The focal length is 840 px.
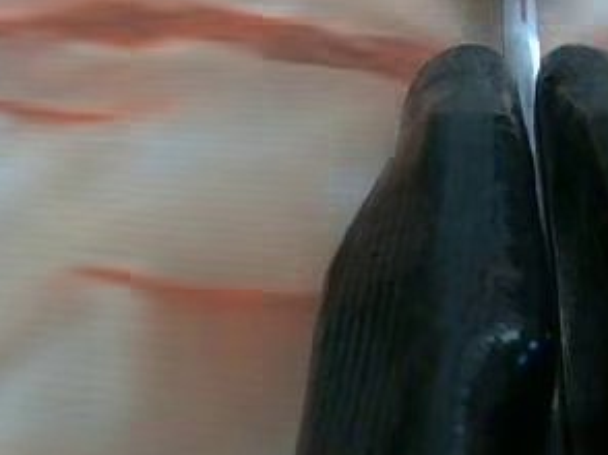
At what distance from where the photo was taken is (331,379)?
68 millimetres

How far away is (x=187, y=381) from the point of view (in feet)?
0.32

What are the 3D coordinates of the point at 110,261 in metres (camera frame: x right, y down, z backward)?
(-0.023, 0.004, -0.107)

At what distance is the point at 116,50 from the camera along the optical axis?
12.2cm

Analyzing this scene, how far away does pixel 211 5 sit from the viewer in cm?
12.0

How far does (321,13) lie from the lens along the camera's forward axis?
0.12 metres

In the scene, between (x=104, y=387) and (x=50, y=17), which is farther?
(x=50, y=17)

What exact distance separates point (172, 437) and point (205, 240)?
0.074 ft

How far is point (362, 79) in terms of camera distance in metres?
0.11

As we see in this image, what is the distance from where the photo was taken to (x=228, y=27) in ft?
0.39

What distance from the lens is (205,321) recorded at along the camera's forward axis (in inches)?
3.95

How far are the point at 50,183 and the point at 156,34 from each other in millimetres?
25

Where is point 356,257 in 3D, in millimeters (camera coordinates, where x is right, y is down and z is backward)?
(5, 3, -76)

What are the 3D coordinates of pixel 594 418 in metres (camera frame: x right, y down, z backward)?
(0.024, 0.016, -0.070)

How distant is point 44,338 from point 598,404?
65mm

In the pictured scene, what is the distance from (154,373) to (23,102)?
0.05m

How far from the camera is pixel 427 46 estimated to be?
11.5 cm
